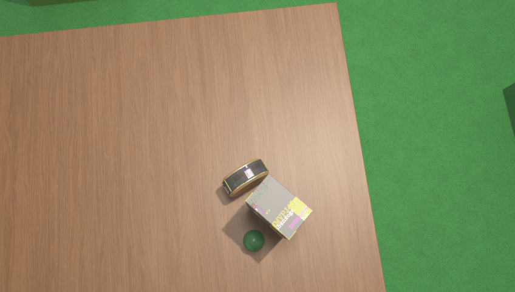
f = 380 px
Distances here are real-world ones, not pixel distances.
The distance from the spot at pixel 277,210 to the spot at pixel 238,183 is 111 millimeters.
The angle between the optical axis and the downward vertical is 12°.
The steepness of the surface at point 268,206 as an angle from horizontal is 0°.
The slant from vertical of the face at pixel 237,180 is 66°.
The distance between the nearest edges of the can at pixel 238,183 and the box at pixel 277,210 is 11 millimeters.
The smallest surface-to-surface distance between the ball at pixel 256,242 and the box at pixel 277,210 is 20 millimeters.
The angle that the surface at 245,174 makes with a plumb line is 89°.
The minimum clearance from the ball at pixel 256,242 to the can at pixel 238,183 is 68 millimeters.
